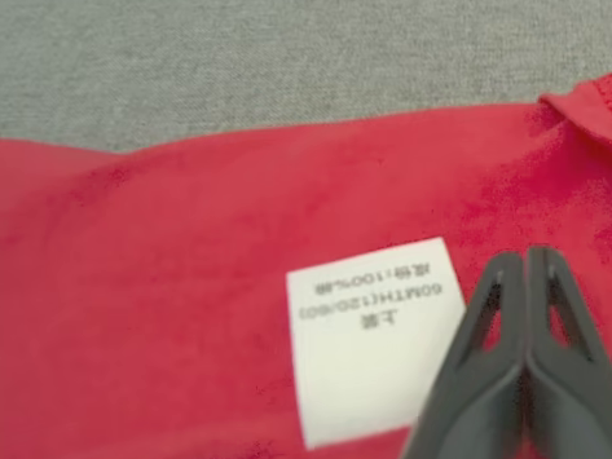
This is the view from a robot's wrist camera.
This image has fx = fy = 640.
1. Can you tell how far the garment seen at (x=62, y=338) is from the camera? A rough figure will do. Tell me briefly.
14 centimeters.
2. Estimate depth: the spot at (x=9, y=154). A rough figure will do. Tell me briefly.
The camera is 18 centimeters from the spot at (x=9, y=154).
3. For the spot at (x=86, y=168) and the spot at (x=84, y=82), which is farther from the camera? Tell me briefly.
Probably the spot at (x=84, y=82).
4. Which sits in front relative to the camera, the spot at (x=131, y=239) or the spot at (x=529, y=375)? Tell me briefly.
Going with the spot at (x=529, y=375).
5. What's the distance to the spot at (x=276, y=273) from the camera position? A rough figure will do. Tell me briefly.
It's roughly 13 centimeters from the lens.
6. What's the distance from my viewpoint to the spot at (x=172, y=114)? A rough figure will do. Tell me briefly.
It's about 20 centimeters away.
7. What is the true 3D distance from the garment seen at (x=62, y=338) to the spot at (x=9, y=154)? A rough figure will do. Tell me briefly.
It comes to 6 centimeters.
